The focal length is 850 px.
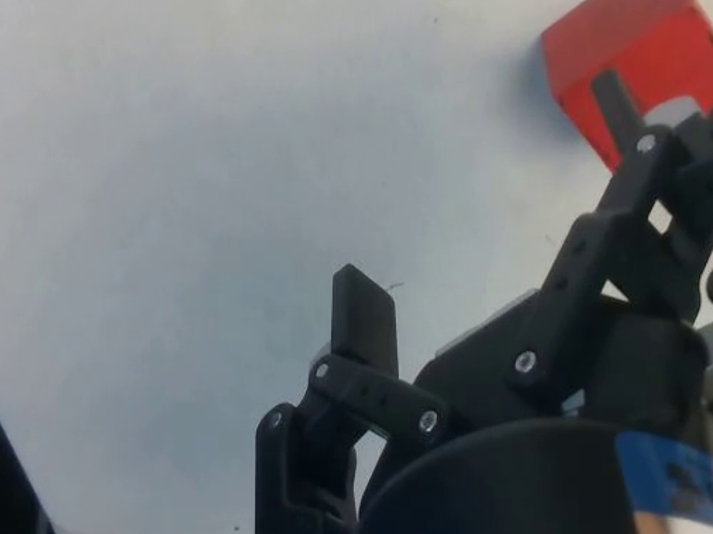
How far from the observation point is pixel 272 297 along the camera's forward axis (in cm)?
41.5

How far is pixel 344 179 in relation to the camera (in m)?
0.37

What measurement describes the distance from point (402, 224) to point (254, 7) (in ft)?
0.36

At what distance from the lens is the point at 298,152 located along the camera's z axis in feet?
1.20

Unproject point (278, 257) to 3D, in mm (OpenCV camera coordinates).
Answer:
(-36, -5, 400)

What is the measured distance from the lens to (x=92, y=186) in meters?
0.39

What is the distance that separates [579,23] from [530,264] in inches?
4.63

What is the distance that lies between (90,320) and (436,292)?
17.4 centimetres

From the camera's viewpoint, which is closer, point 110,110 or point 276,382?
point 110,110

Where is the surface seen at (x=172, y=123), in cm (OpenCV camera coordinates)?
(-7.6, -5.9, 36.3)

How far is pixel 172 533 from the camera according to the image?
53.9 cm

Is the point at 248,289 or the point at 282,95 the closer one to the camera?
the point at 282,95

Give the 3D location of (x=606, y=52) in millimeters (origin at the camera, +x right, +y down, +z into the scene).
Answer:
(81, -69, 280)

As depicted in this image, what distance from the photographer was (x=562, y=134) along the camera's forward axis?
1.141 feet

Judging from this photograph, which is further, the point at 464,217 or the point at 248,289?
the point at 248,289

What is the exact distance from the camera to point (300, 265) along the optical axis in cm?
40.2

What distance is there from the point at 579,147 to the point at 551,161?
0.041ft

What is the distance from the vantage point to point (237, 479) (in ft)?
1.65

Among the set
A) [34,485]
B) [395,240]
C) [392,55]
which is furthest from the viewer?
[34,485]

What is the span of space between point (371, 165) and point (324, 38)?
5.7 cm

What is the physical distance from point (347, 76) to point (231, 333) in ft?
0.50

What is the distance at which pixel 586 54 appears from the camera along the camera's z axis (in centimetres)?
28.8

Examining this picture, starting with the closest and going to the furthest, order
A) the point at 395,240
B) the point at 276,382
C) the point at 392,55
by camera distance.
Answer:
the point at 392,55 < the point at 395,240 < the point at 276,382
